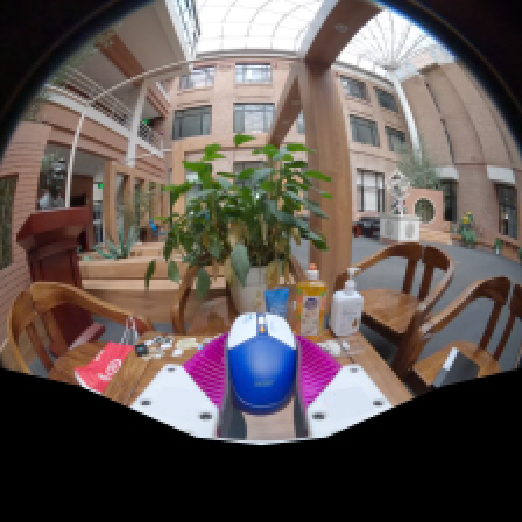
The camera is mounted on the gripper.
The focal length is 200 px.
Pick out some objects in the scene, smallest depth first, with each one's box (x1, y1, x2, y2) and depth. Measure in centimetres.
- yellow soap bottle: [296, 263, 329, 340]; 49.8 cm
- blue tube: [266, 287, 289, 319]; 51.1 cm
- white pump bottle: [331, 268, 364, 336]; 51.3 cm
- wooden chair: [354, 242, 454, 378]; 88.2 cm
- wooden chair: [170, 256, 305, 336]; 110.6 cm
- white sculpture: [387, 170, 410, 214]; 476.8 cm

